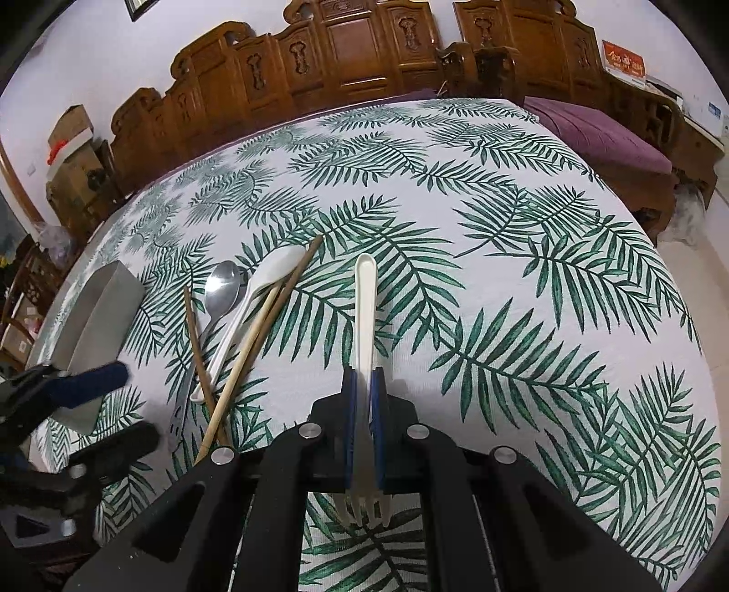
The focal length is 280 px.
From this vantage point, how far off is the spot at x=206, y=426? (Unit: cm)
15.7 cm
Please report the distance between the lens and the spot at x=542, y=454. (Unit: cm)
10.6 cm
Check whether the distance from the camera to the spot at x=390, y=271 exceeds 8 cm.
Yep
How far away from the viewer does the spot at x=497, y=323 sit? (Unit: cm)
15.6 cm
Which object has the greater depth, the spot at x=171, y=322 or the spot at x=255, y=192?
The spot at x=255, y=192
Looking at this photo, what's the depth of the spot at x=147, y=390? (Unit: cm)
18.4 cm
